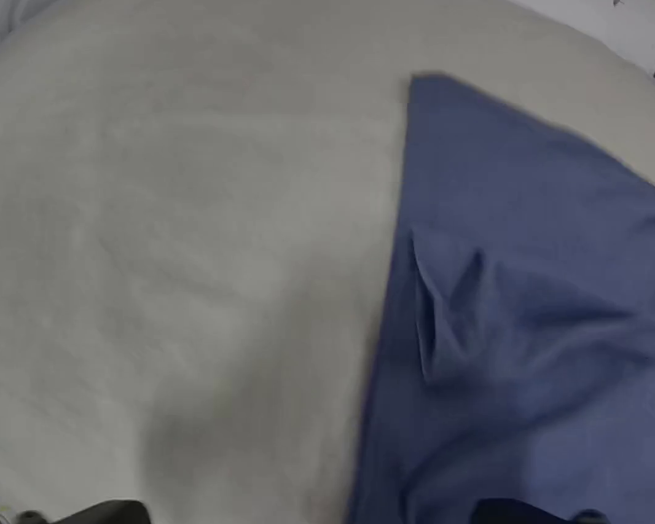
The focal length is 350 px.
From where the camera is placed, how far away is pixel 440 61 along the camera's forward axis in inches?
12.00

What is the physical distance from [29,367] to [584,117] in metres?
0.509

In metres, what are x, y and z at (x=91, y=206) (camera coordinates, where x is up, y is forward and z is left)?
(0.041, 0.182, 0.142)

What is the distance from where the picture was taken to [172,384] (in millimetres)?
130

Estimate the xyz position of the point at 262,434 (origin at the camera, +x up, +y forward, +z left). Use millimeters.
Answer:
(-67, 122, 26)

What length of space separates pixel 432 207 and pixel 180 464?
180 mm

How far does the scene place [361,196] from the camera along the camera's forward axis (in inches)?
7.52

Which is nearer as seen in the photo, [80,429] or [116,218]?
[80,429]

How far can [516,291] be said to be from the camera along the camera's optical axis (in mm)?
167

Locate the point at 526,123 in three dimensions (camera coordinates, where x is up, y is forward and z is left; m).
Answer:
(0.129, 0.263, -0.171)

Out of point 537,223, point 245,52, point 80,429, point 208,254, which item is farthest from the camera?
point 245,52

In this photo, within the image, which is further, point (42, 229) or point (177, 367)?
point (42, 229)

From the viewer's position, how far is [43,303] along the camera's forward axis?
5.74 inches

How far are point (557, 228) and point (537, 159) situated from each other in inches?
2.67

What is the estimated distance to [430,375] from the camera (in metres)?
0.142

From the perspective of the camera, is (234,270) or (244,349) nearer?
(244,349)

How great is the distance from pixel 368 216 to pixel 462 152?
9.8 centimetres

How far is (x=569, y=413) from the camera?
138 millimetres

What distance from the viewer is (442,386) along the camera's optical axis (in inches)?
5.55

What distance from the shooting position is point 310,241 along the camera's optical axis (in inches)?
6.77

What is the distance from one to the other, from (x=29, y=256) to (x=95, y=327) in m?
0.082

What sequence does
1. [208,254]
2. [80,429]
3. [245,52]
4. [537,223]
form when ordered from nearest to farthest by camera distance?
[80,429], [208,254], [537,223], [245,52]

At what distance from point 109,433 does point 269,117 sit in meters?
0.211
